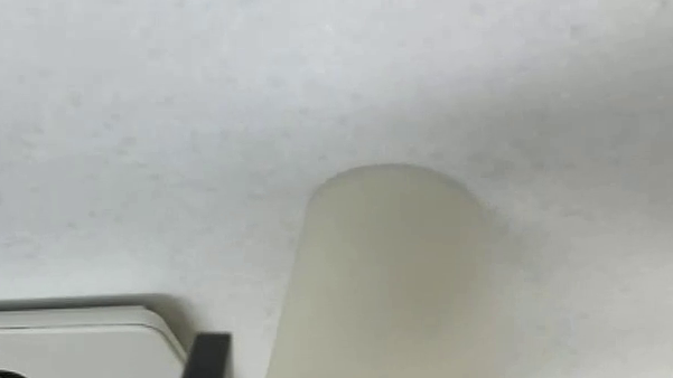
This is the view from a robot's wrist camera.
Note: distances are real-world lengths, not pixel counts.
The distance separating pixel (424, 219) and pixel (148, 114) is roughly 0.090 m.
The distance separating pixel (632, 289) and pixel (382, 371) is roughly 0.138 m.
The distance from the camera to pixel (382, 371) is 0.207 m.
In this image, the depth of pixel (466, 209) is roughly 0.261 m.
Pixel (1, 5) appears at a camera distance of 0.224 m.
